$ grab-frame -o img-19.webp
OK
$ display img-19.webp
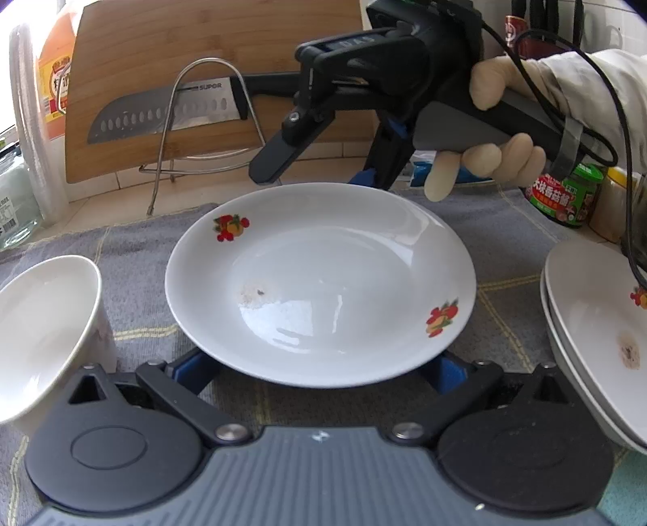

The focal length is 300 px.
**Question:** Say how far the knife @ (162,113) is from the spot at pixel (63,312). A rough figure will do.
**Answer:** In the real scene, the knife @ (162,113) and the spot at pixel (63,312) are separated by 217 mm, point to point.

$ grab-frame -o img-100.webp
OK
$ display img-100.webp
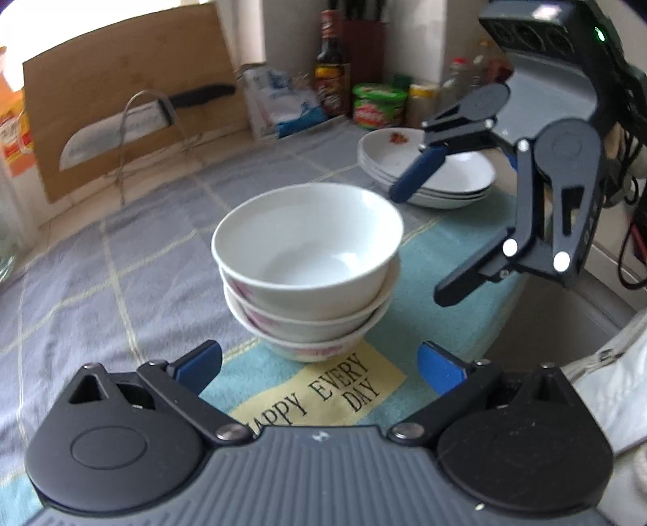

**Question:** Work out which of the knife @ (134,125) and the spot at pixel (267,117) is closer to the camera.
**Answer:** Between the knife @ (134,125) and the spot at pixel (267,117), the lens is nearest to the knife @ (134,125).

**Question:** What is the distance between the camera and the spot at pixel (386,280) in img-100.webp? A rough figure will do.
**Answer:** By my estimate, the spot at pixel (386,280) in img-100.webp is 151 mm from the camera.

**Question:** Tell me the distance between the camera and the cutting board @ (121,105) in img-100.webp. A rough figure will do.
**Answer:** The cutting board @ (121,105) in img-100.webp has a depth from the camera of 325 mm.

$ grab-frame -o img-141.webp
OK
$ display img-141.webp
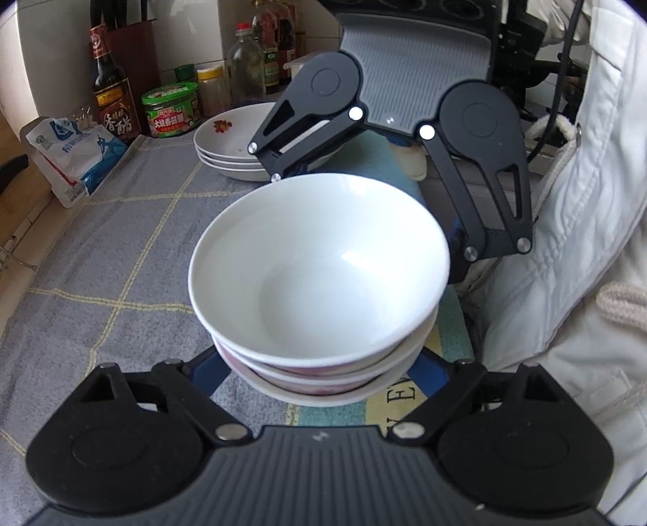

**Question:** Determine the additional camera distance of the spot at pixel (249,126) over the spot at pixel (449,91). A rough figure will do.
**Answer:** Taking the spot at pixel (449,91) as the reference, the spot at pixel (249,126) is farther away by 267 mm.

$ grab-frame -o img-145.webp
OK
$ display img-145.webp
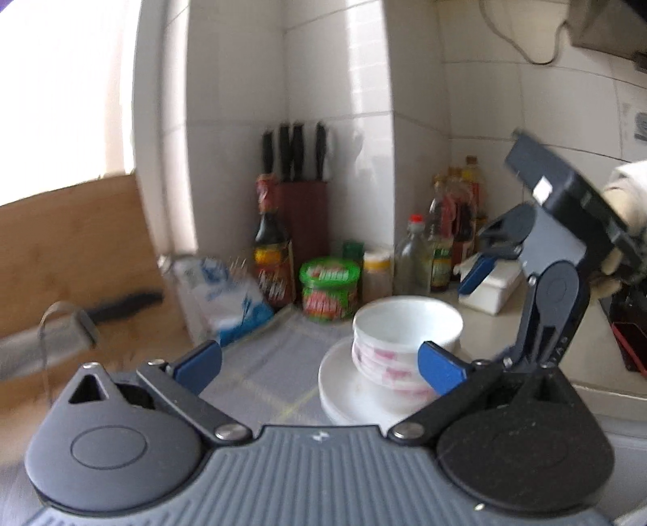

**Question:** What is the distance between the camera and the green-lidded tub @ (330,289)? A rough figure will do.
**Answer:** The green-lidded tub @ (330,289) appears at a camera distance of 478 mm.

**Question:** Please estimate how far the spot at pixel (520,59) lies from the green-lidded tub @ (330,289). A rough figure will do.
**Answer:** A straight line from the spot at pixel (520,59) to the green-lidded tub @ (330,289) would be 850 mm long.

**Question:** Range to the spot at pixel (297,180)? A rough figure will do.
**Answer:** The z-distance from the camera to the spot at pixel (297,180) is 539 mm.

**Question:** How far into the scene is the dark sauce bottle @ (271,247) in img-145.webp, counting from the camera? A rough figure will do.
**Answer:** Along the camera's viewing axis, the dark sauce bottle @ (271,247) in img-145.webp is 494 mm out.

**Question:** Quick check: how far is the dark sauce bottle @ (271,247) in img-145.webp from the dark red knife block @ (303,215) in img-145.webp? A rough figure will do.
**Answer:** The straight-line distance between the dark sauce bottle @ (271,247) in img-145.webp and the dark red knife block @ (303,215) in img-145.webp is 98 mm.

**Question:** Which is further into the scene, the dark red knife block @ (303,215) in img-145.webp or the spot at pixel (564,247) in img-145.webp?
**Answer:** When the dark red knife block @ (303,215) in img-145.webp and the spot at pixel (564,247) in img-145.webp are compared by camera distance, the farther is the dark red knife block @ (303,215) in img-145.webp.

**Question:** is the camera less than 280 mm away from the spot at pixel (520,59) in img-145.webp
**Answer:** nope

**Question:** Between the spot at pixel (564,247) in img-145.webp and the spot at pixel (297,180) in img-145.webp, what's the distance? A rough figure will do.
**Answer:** The straight-line distance between the spot at pixel (564,247) in img-145.webp and the spot at pixel (297,180) in img-145.webp is 464 mm.

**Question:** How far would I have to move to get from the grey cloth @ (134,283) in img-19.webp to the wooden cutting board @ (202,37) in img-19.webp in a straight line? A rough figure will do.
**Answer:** The straight-line distance between the grey cloth @ (134,283) in img-19.webp and the wooden cutting board @ (202,37) in img-19.webp is 264 mm.

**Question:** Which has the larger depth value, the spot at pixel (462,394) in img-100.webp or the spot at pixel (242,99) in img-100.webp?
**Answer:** For the spot at pixel (462,394) in img-100.webp versus the spot at pixel (242,99) in img-100.webp, the deeper object is the spot at pixel (242,99) in img-100.webp.

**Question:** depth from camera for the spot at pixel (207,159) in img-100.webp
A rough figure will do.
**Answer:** The spot at pixel (207,159) in img-100.webp is at a depth of 457 mm.

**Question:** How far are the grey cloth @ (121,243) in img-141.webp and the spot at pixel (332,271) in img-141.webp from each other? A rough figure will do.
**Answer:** The direct distance between the grey cloth @ (121,243) in img-141.webp and the spot at pixel (332,271) in img-141.webp works out to 230 mm.

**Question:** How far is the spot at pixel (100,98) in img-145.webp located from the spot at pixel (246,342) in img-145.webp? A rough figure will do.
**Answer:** The spot at pixel (246,342) in img-145.webp lies at a distance from the spot at pixel (100,98) in img-145.webp of about 575 mm.

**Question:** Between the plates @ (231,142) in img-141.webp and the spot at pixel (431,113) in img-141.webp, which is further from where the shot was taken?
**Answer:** Depth comparison of the spot at pixel (431,113) in img-141.webp and the plates @ (231,142) in img-141.webp: the farther is the plates @ (231,142) in img-141.webp.

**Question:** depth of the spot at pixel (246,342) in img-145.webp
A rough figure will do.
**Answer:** From the lens, the spot at pixel (246,342) in img-145.webp is about 442 mm away.

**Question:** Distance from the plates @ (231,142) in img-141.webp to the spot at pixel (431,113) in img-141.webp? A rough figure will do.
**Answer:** The plates @ (231,142) in img-141.webp lies at a distance from the spot at pixel (431,113) in img-141.webp of about 315 mm.

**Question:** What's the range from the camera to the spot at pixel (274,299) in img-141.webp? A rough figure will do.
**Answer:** From the lens, the spot at pixel (274,299) in img-141.webp is about 133 mm away.

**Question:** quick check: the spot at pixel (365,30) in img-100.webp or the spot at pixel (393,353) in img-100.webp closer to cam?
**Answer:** Comparing how far the spot at pixel (365,30) in img-100.webp and the spot at pixel (393,353) in img-100.webp are from the camera, the nearer is the spot at pixel (393,353) in img-100.webp.

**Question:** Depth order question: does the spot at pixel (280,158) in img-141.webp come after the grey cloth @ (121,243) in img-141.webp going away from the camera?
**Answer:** nope

